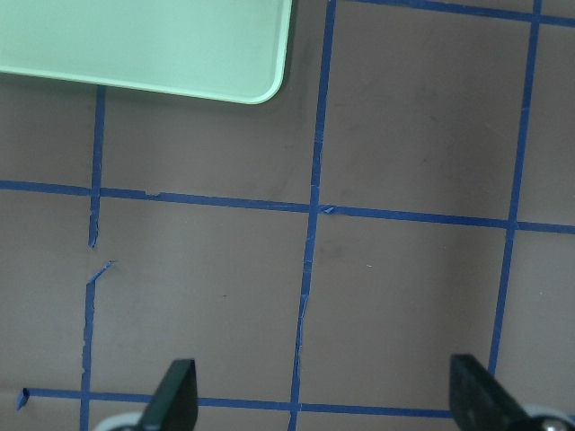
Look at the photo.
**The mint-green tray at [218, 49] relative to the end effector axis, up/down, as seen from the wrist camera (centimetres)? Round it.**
up: 21 cm

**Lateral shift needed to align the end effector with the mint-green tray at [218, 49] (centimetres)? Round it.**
left: 9 cm

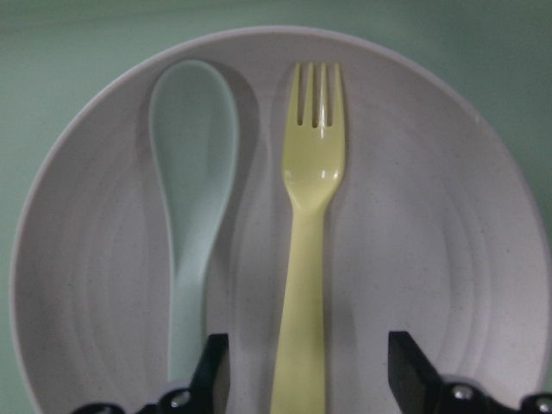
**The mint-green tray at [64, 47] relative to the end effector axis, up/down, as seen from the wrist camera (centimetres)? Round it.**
up: 13 cm

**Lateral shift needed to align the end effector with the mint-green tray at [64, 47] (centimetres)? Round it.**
left: 11 cm

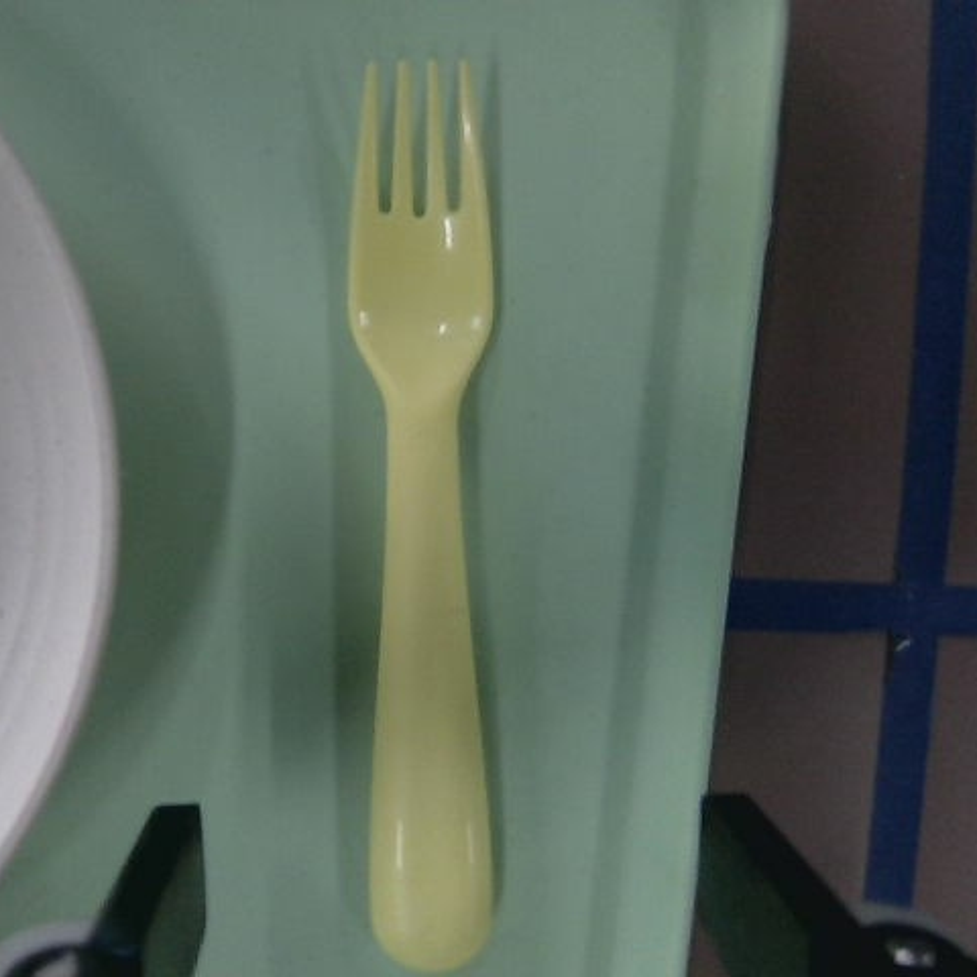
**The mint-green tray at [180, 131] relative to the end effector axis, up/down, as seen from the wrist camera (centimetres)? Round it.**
up: 12 cm

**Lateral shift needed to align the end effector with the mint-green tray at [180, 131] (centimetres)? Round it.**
left: 5 cm

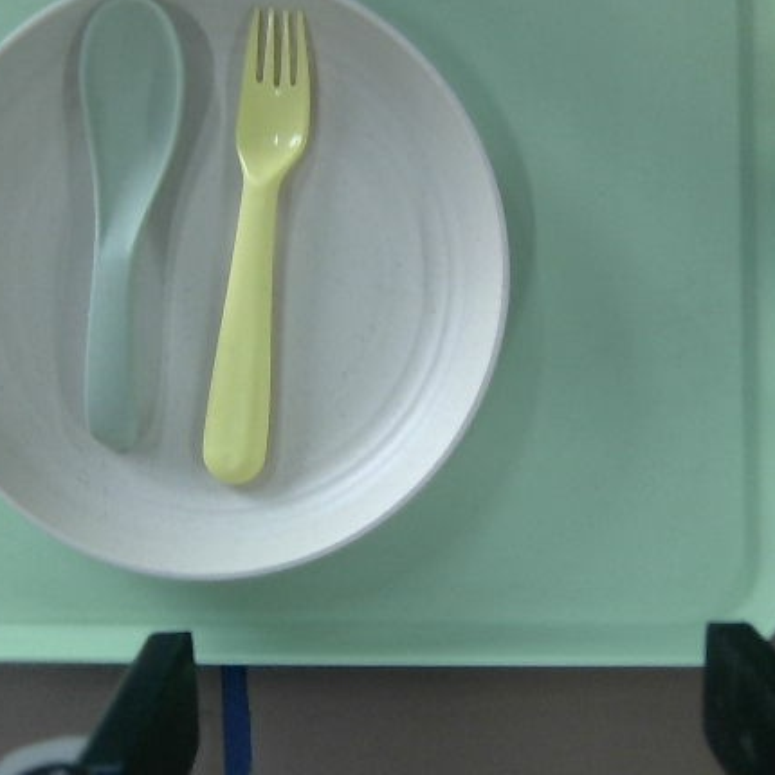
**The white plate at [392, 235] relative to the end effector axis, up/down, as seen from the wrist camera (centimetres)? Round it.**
up: 8 cm

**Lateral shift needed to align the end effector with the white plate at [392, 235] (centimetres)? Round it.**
left: 1 cm

